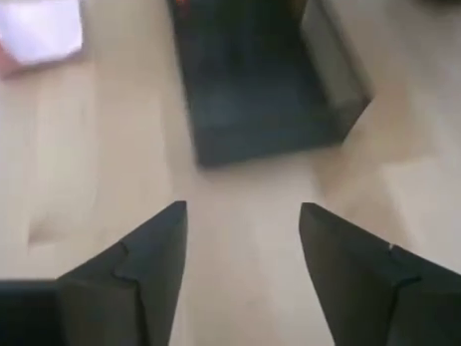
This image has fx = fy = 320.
Prompt: What's the distance from the claw tips to the organizer at (260, 99)?
Response: 14.8 centimetres

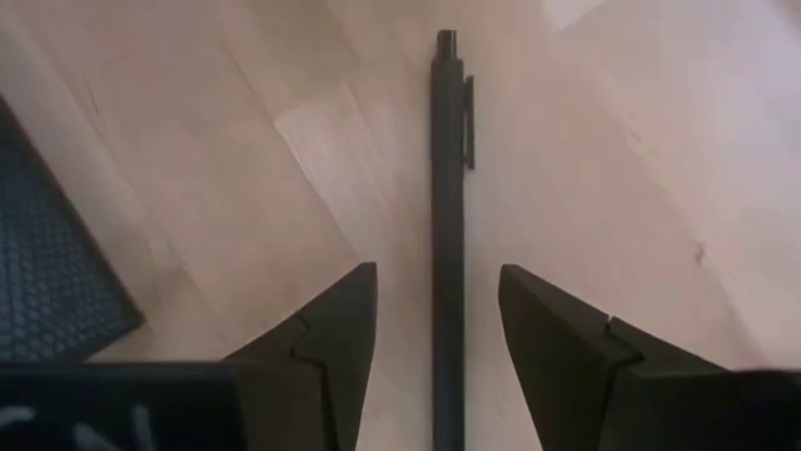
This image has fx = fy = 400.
Prompt: What's the distance from the claw tips to the black pen at (447, 188)?
Response: 3.3 centimetres

